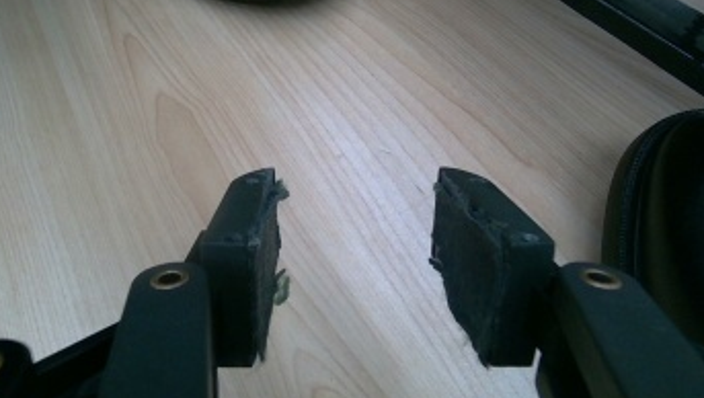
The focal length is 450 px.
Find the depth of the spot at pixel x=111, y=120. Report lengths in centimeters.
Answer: 23.3 centimeters
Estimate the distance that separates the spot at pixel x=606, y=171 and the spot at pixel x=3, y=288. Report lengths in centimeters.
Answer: 27.7 centimeters
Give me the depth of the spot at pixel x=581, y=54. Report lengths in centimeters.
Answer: 23.3 centimeters
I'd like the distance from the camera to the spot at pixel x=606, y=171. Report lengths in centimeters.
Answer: 20.3 centimeters
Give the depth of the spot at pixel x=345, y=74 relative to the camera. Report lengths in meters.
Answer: 0.237 meters
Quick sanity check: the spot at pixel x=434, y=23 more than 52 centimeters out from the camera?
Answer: nope
